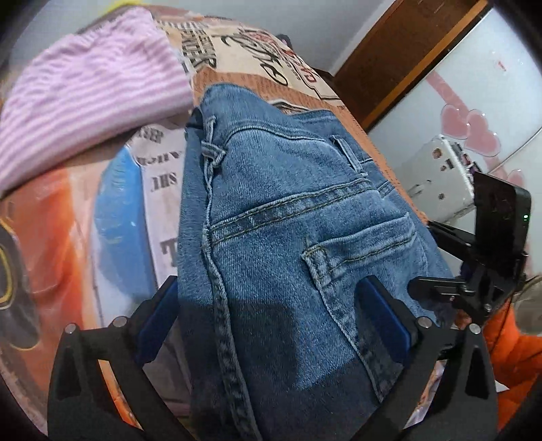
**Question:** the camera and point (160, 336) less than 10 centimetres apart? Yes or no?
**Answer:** Yes

